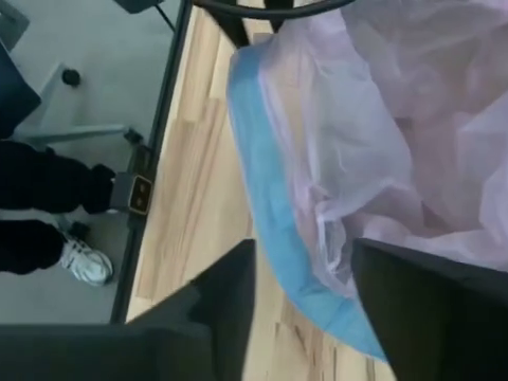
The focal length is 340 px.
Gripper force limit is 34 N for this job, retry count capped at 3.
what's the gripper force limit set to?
34 N
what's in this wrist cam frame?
A thin, crumpled translucent plastic bag or liner with a blue band lies on a wooden tabletop, with dark gripper fingers in front and a person's legs and an office chair base off to the left.
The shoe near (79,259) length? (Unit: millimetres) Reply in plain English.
Roughly 176 mm at its longest.
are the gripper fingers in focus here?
No, they're dark and blurry in the foreground.
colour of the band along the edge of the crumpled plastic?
light blue
